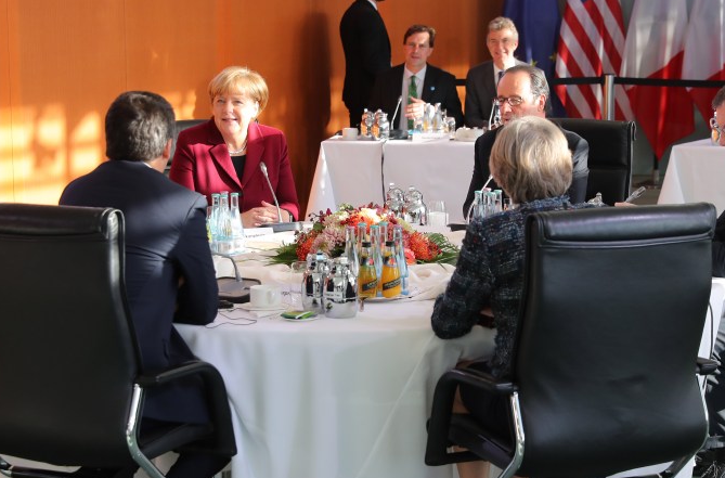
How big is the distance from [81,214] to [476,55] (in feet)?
29.3

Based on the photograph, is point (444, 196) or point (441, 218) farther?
point (444, 196)

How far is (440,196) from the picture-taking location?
704 cm

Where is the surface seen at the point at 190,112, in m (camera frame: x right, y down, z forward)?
(-1.14, -0.84, 8.03)

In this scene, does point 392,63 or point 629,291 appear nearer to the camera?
point 629,291

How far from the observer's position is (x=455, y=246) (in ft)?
13.5

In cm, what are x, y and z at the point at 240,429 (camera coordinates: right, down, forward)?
(-32, 50, 315)

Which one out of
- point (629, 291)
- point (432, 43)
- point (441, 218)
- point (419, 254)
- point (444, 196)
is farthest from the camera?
point (432, 43)

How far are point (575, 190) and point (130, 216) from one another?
2.51m

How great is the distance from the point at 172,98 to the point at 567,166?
5.07 meters

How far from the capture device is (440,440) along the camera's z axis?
9.93ft

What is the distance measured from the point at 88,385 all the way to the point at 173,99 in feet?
17.3

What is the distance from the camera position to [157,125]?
3148mm

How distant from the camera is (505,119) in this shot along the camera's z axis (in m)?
5.31

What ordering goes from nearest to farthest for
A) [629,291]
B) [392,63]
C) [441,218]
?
[629,291]
[441,218]
[392,63]

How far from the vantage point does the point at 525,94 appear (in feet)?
17.3

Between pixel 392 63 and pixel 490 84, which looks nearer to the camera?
pixel 490 84

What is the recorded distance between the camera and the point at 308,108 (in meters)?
9.35

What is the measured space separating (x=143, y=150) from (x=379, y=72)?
235 inches

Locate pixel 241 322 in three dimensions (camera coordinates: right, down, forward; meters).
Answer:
(-0.32, 0.22, 3.18)

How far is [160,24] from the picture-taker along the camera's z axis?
772 cm

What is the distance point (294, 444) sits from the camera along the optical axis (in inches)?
123

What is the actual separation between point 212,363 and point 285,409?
0.72ft
